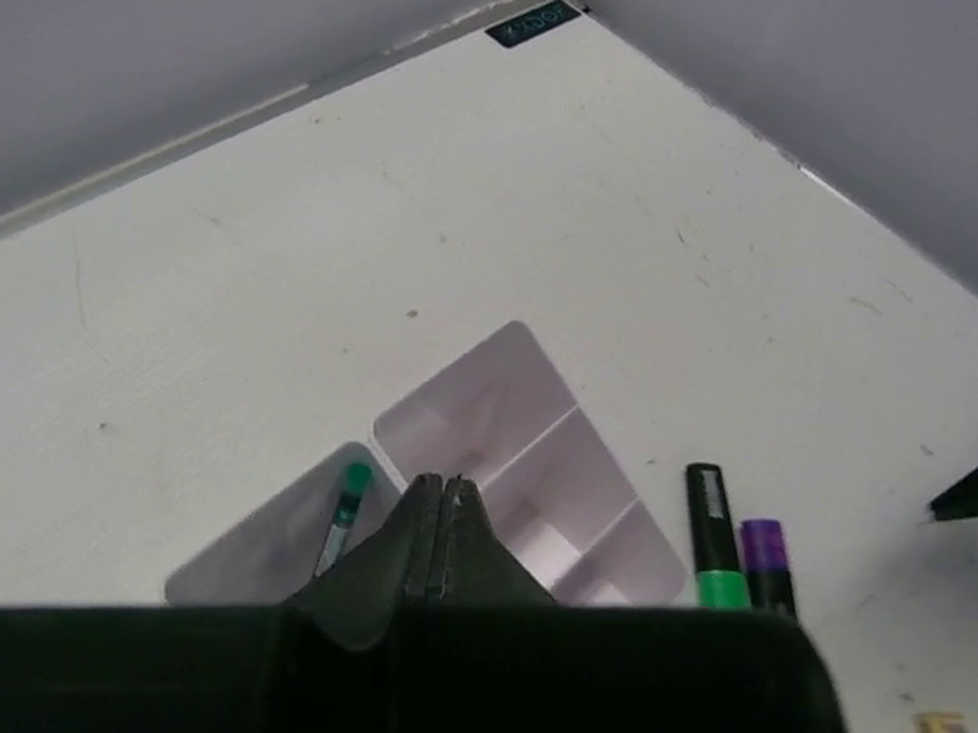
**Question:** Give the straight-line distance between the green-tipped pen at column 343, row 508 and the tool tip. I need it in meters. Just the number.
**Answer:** 0.154

